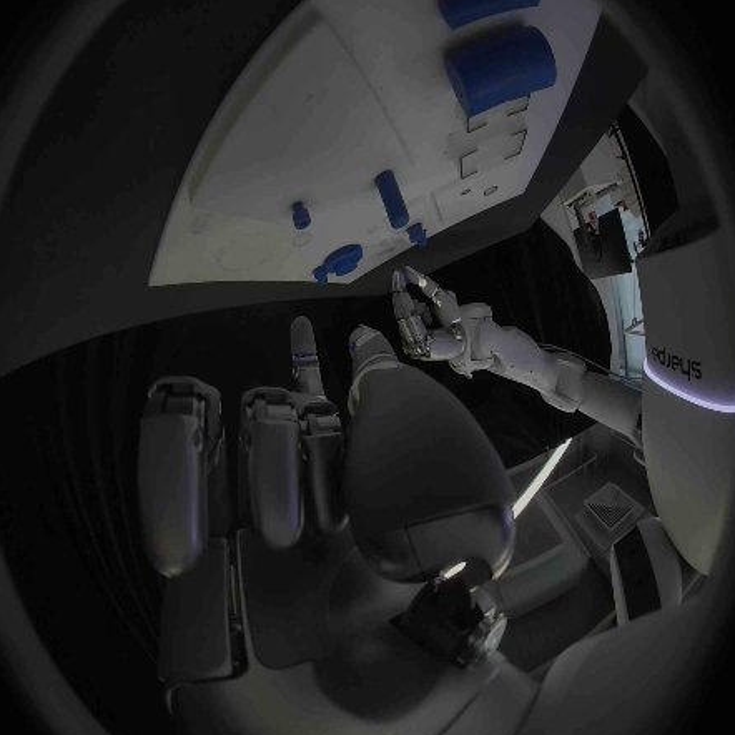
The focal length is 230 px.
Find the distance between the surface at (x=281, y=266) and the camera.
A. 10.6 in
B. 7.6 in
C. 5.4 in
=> A.
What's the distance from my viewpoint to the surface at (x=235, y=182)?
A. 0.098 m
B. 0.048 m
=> A.
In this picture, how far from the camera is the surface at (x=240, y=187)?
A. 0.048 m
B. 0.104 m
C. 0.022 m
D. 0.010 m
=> B.
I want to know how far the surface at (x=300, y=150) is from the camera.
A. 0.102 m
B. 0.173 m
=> A.
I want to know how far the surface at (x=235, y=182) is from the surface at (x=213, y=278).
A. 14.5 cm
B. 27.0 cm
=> A.
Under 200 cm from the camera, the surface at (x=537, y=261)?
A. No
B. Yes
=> B.
